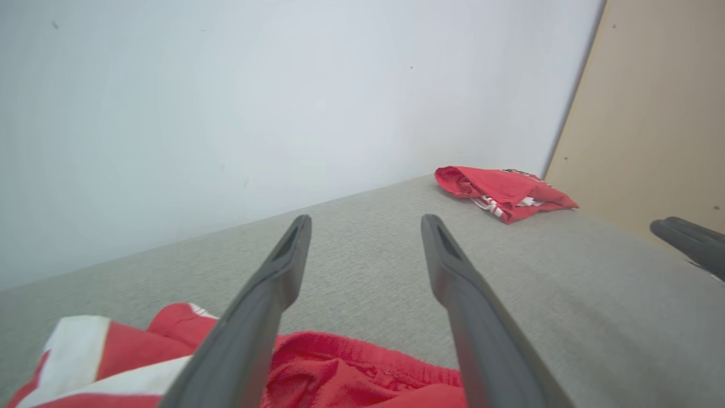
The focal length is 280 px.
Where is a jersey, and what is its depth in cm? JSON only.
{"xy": [504, 190], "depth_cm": 43.0}
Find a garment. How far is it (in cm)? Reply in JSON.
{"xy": [340, 374], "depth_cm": 15.5}
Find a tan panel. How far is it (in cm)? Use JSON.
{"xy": [656, 113], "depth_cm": 82.8}
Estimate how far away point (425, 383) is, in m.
0.183
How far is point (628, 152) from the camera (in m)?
0.922
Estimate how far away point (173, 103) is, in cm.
39.8
